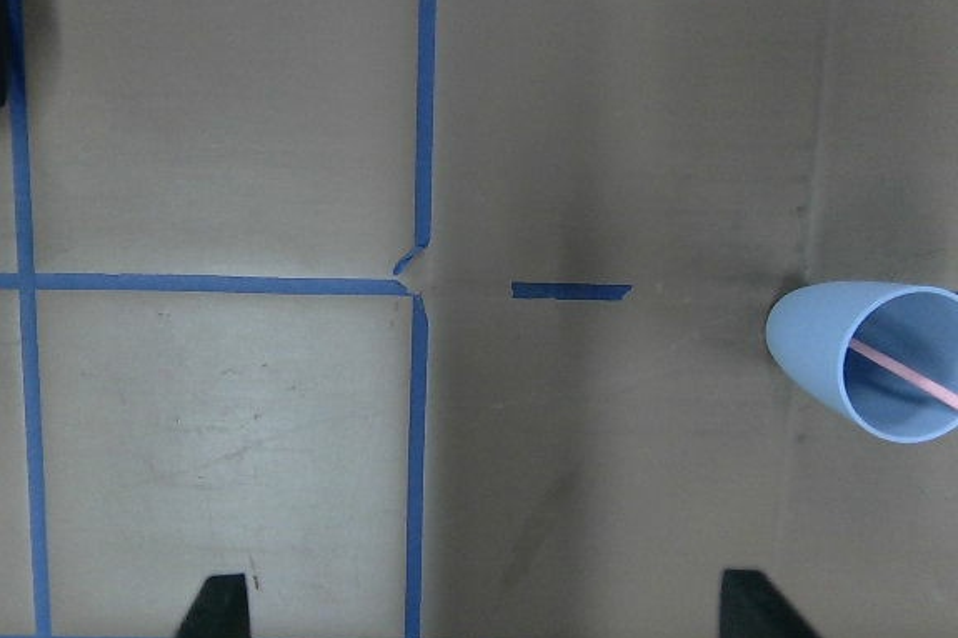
Prompt: Checking alignment with the cup at (908, 323): does the arm go left or right?
Response: right

Prompt: How far must the jaws travel forward to reach the level of the cup at (908, 323)?
Response: roughly 268 millimeters

